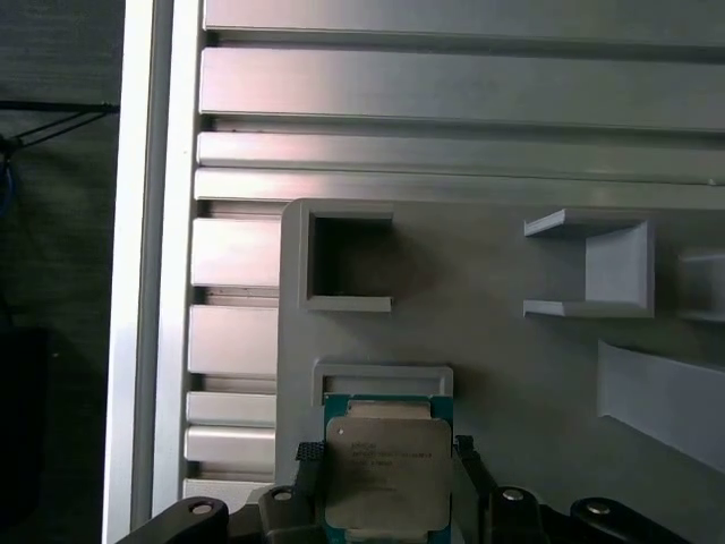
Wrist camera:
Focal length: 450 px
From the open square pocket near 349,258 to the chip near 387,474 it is 9.0cm.
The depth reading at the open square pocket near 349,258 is 19.9cm.
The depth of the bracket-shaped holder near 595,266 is 19.0cm.
